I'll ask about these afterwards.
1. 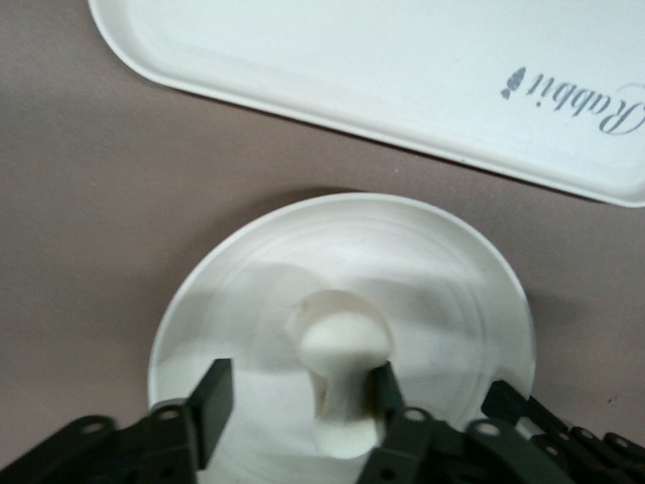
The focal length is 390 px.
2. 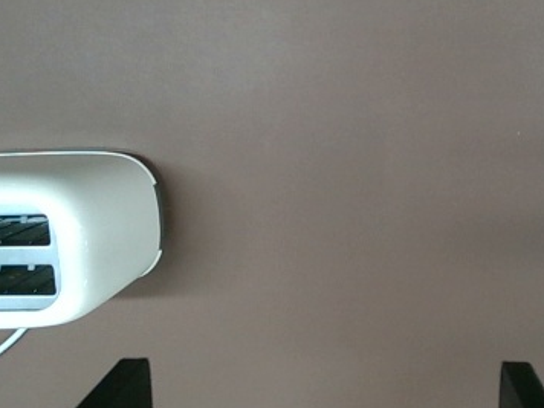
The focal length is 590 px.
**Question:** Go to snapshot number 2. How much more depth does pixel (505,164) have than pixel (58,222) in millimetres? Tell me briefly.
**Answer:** Close to 77 millimeters.

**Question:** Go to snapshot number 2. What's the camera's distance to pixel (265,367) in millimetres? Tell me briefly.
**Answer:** Around 665 millimeters.

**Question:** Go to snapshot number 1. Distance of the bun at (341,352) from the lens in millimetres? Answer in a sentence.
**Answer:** It's 147 millimeters away.

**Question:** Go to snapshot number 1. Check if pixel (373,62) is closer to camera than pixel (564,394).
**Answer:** yes

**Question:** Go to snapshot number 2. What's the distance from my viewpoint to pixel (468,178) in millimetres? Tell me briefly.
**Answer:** Depth: 583 millimeters.

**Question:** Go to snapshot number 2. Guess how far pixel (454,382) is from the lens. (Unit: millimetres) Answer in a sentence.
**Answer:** That's 628 millimeters.

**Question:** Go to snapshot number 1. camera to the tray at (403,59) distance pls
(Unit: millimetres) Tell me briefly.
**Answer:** 184 millimeters from the camera.

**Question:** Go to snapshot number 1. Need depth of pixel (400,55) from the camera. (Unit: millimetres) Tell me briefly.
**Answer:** Around 183 millimeters.

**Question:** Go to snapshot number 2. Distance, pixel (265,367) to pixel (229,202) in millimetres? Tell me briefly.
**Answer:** 186 millimeters or so.

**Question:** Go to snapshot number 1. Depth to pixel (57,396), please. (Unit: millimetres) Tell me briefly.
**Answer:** Somewhere near 205 millimeters.

